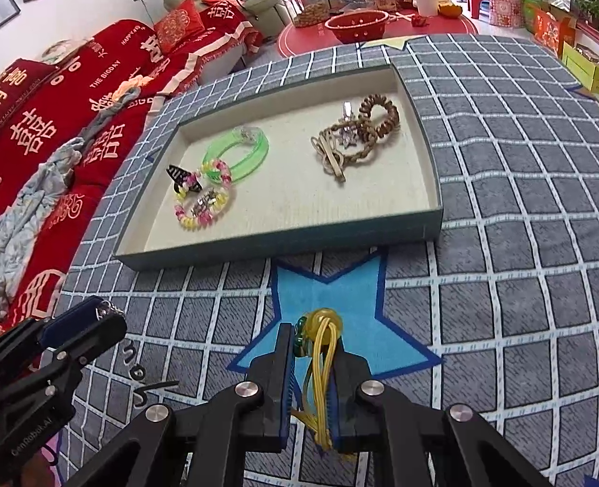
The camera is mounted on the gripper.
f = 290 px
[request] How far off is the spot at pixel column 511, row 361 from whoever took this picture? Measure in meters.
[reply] ~0.126 m
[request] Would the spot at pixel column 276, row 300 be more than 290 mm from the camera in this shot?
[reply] no
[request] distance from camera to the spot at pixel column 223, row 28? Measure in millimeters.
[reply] ~1582 mm
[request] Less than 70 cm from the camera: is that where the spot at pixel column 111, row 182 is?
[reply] yes
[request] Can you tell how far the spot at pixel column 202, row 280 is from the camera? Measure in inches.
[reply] ~9.3 in
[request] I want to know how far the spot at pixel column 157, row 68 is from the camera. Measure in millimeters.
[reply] ~1388 mm
